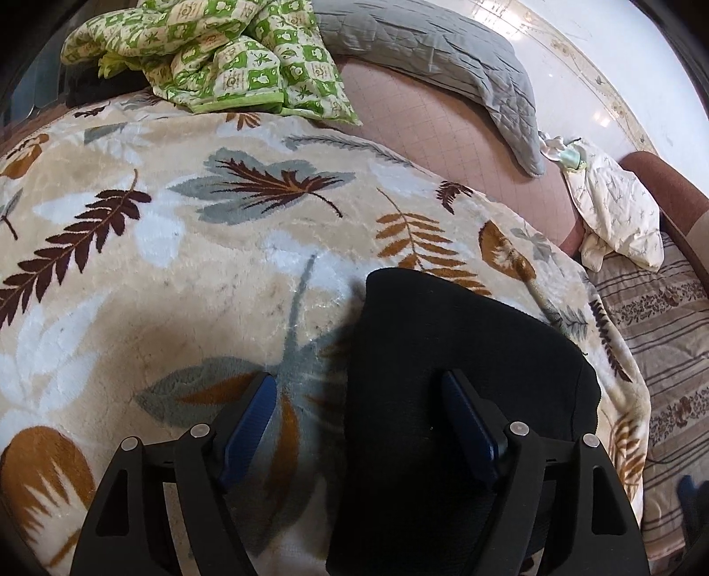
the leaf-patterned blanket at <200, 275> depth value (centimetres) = 13.5
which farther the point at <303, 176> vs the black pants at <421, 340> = point at <303, 176>
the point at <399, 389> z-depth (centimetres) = 10.6
